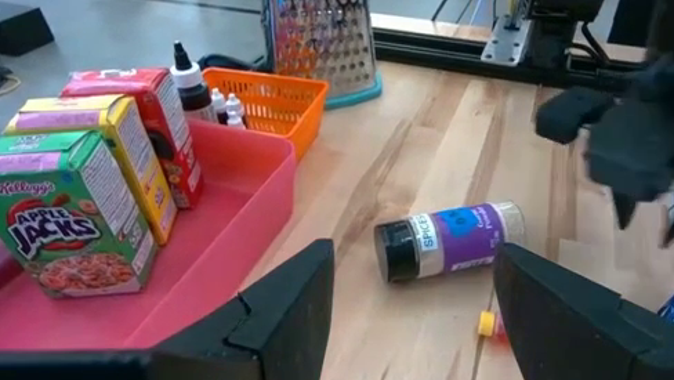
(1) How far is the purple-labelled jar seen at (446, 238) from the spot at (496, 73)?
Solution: 355 mm
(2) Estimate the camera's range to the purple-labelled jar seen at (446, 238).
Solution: 322 mm
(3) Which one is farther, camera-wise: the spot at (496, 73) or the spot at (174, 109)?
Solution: the spot at (496, 73)
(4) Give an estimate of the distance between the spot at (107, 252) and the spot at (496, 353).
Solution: 277 mm
